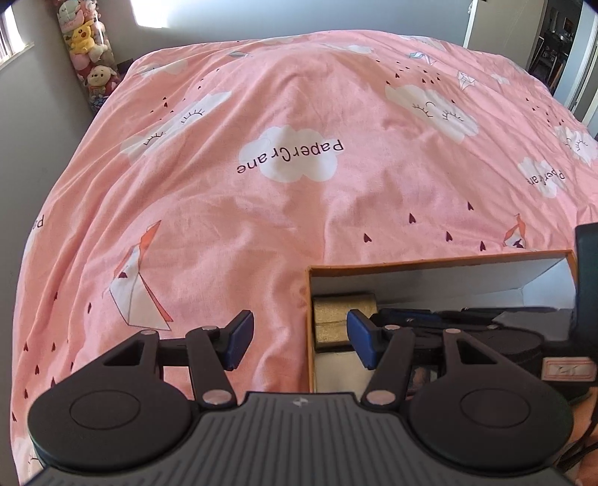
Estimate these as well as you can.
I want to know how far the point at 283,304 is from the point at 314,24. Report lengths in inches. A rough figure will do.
The estimated distance from the point at 314,24 to the point at 283,304 is 68 in.
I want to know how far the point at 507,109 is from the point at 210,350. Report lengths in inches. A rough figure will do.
The estimated distance from the point at 210,350 to the point at 507,109 is 33 in.
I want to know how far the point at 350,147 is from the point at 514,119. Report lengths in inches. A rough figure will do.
The estimated distance from the point at 514,119 to the point at 350,147 is 21 in.
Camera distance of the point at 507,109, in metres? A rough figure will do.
From where the picture was taken, the point at 507,109 is about 0.52 m away.
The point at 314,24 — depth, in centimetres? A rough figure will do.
The camera is separated from the point at 314,24 by 127 cm.
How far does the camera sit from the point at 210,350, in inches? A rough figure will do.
The distance from the camera to the point at 210,350 is 3 in.
